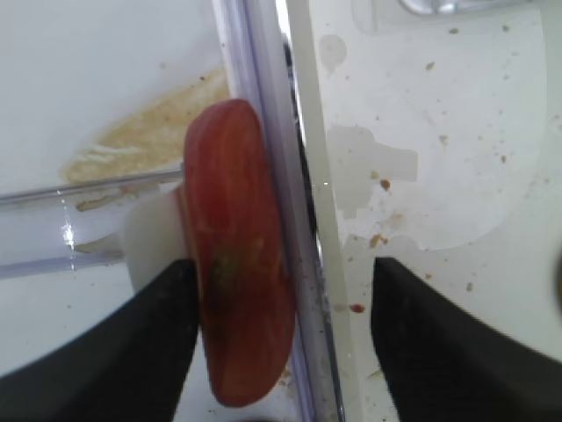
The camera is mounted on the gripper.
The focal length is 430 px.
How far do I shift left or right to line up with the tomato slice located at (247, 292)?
Left by 11 millimeters
